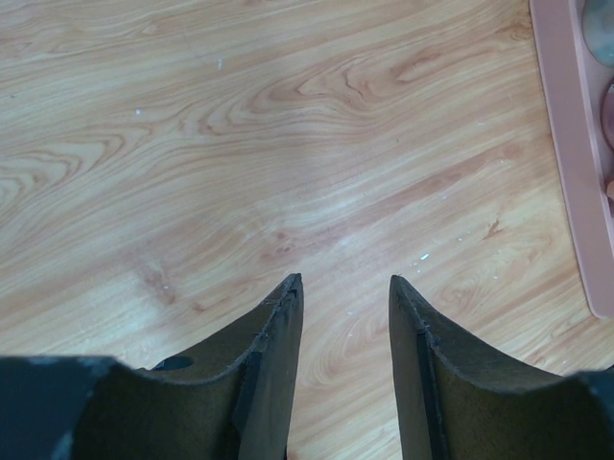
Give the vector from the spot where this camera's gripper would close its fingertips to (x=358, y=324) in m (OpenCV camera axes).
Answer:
(0.029, 0.059, 0.188)

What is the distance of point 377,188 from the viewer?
13.15 inches

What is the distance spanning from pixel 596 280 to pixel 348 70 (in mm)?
314

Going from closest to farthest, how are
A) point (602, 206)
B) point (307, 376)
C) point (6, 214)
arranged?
point (6, 214) < point (307, 376) < point (602, 206)

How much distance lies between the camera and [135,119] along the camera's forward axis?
0.288 meters

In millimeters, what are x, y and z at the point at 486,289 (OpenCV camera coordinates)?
(166, 55, 367)

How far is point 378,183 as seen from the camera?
334 mm

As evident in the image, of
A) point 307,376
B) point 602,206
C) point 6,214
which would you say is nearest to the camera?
point 6,214

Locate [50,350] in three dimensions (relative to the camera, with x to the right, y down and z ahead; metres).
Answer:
(-0.165, 0.078, 0.284)

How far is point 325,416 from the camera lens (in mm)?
334

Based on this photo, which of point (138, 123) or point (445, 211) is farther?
point (445, 211)

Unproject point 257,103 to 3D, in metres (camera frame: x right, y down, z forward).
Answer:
(-0.035, -0.092, 0.307)

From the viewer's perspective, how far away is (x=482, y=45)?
1.151ft

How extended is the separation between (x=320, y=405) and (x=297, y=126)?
22.1 cm

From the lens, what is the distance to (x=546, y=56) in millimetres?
358

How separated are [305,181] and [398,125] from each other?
0.092m

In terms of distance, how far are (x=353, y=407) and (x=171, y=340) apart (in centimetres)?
15.6

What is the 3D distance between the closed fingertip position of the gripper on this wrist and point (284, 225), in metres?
0.173

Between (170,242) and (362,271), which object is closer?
(170,242)

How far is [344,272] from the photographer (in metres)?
0.331

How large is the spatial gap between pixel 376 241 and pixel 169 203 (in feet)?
0.522

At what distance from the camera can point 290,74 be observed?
0.312 metres

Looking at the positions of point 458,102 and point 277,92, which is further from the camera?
point 458,102

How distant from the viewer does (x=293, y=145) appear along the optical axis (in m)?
0.315

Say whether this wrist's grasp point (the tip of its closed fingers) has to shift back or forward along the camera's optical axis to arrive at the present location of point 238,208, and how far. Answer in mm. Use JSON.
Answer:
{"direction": "forward", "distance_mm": 160}

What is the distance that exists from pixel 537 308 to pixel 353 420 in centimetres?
20.8

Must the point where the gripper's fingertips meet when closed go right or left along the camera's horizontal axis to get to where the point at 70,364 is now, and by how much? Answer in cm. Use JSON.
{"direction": "left", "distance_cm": 3.4}
